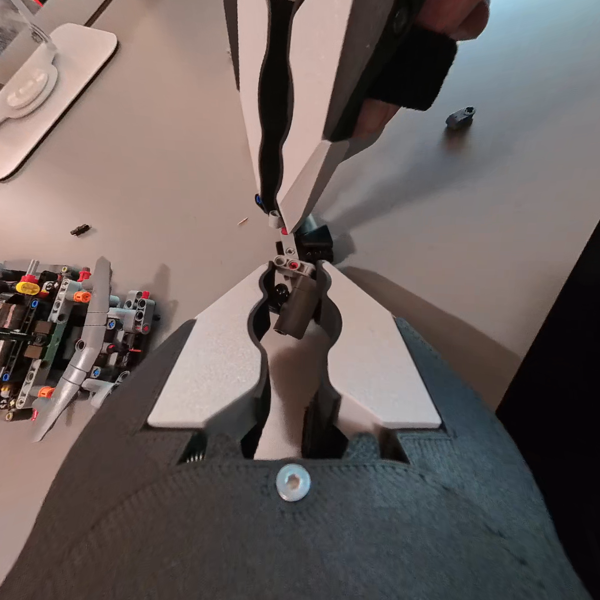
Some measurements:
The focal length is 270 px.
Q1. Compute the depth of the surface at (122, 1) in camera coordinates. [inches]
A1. Somewhere near 13.6 inches.

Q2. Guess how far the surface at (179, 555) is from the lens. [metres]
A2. 0.042 metres or so.

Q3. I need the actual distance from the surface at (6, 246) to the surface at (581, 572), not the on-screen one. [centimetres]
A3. Roughly 46.5 centimetres in a straight line.

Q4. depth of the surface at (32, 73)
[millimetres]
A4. Depth: 344 millimetres.

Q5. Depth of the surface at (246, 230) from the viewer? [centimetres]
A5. Roughly 19.7 centimetres from the viewpoint.

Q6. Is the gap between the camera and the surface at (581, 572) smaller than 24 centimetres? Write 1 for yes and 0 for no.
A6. 1

